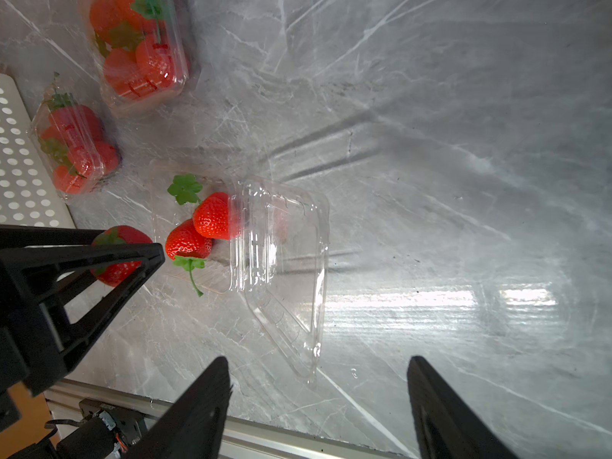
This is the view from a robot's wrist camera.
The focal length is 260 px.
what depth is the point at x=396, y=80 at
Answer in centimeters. 15.9
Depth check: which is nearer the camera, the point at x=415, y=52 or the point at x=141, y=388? point at x=415, y=52
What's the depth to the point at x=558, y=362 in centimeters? 14.8
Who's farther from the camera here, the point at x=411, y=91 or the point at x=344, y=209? point at x=344, y=209
